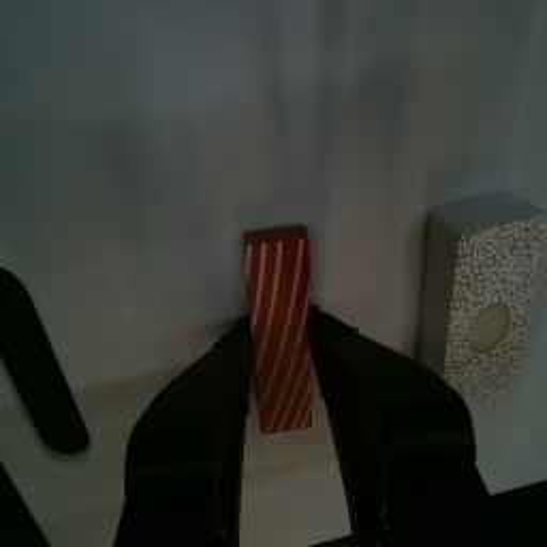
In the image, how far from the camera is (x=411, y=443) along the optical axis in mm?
71
